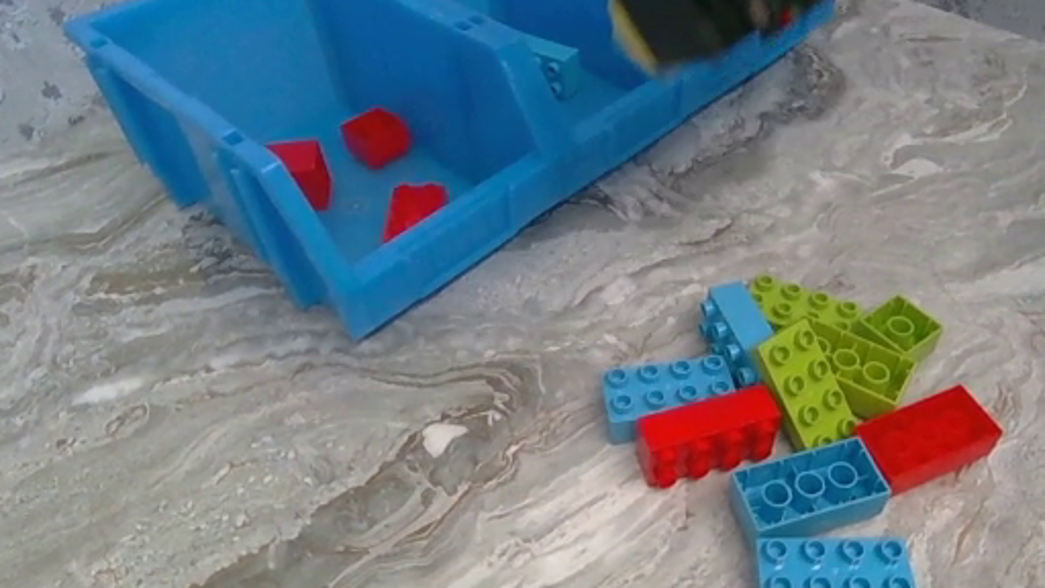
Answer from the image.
Prompt: In the robot's view, is the red lego @ (x=943, y=431) narrower than 0.02 m? Reply YES or NO.
Response: NO

Prompt: What horizontal direction, left or right, takes the adjoining light blue brick @ (x=639, y=390) to the red lego @ (x=943, y=431) in this picture?
Response: right

